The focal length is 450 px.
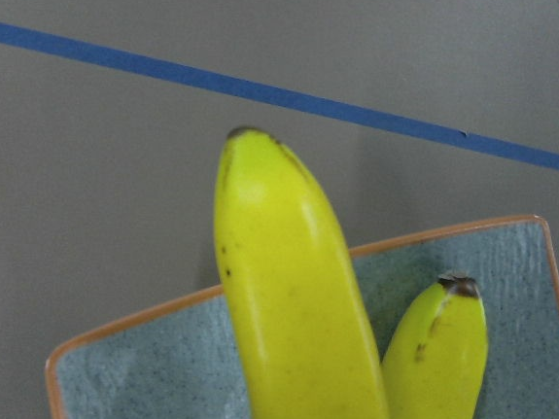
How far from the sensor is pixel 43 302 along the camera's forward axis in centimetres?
21.6

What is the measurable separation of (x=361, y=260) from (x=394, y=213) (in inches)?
2.87

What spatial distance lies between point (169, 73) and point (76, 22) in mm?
52

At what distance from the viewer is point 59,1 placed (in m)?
0.227

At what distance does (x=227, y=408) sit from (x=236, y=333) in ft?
0.208

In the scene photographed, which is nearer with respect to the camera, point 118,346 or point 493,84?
point 118,346

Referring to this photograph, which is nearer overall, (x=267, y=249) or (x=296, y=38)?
(x=267, y=249)

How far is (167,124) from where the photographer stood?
0.233 m

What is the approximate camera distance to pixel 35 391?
0.213 m

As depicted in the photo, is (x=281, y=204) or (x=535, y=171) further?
(x=535, y=171)

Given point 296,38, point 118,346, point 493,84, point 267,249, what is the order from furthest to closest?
point 493,84
point 296,38
point 118,346
point 267,249

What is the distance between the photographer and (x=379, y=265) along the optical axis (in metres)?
0.190

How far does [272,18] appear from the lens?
0.247 metres

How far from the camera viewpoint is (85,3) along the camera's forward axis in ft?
0.753

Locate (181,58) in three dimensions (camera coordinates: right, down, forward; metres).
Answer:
(-0.051, -0.079, 0.237)

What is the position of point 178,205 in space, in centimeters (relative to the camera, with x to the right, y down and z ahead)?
(-5.2, -0.2, 23.1)

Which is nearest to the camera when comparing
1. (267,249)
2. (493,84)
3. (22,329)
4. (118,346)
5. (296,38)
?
(267,249)

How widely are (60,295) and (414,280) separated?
0.165 meters

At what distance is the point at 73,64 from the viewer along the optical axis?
0.227m

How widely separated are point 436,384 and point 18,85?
0.232 metres

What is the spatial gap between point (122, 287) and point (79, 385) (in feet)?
0.229

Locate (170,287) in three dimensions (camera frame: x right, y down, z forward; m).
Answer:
(-0.055, 0.039, 0.227)

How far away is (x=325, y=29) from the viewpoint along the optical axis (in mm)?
252
